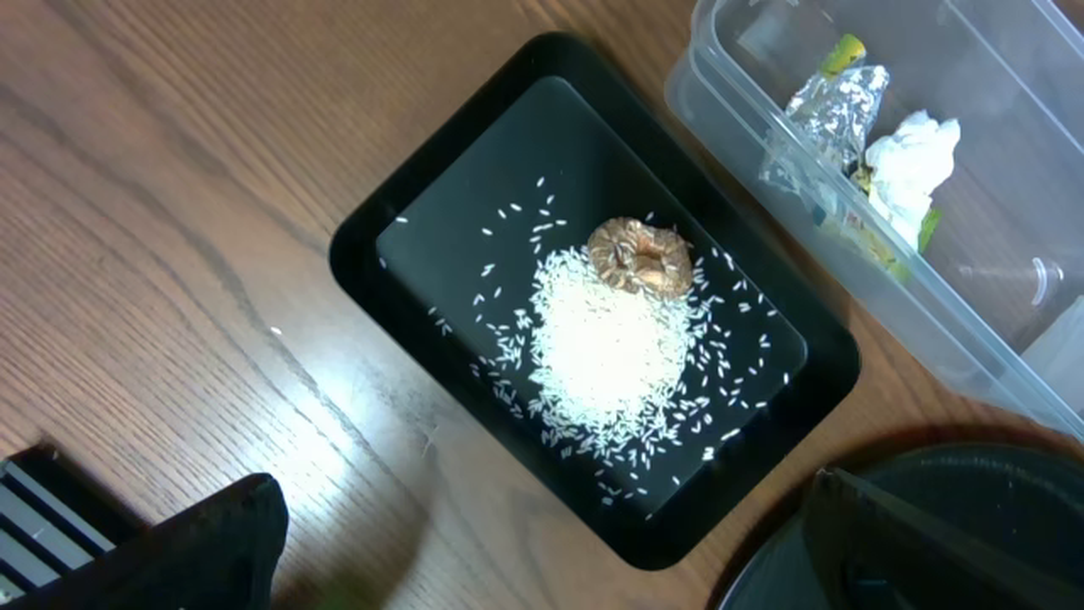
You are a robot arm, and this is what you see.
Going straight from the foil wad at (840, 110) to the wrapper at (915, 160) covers 5.3 cm.
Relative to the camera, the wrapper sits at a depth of 32.1 cm.
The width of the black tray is 19.8 cm.
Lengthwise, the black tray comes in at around 28.0 cm.
